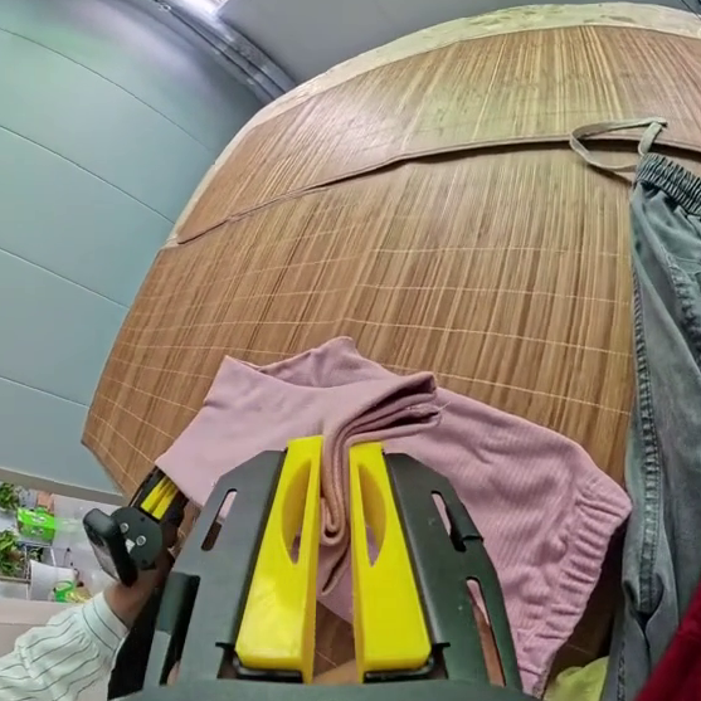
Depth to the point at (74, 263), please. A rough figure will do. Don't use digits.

One hundred fifty-eight centimetres

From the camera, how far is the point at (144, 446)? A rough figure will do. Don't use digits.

Seventy-five centimetres

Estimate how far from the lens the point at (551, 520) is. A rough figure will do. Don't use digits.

Twenty-four centimetres

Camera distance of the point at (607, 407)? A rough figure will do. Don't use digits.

Twenty-eight centimetres

